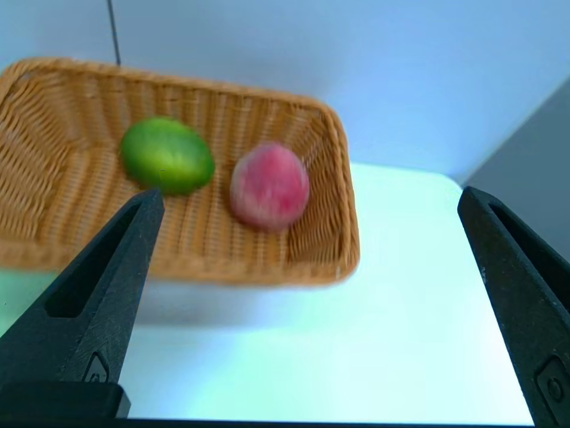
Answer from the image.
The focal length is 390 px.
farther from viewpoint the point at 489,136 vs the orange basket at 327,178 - the point at 489,136
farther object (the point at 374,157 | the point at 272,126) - the point at 374,157
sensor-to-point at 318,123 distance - 37.4 cm
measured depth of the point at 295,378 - 31.4 cm
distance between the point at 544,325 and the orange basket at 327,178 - 27.3 cm
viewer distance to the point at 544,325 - 7.8 cm
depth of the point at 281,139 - 39.3 cm
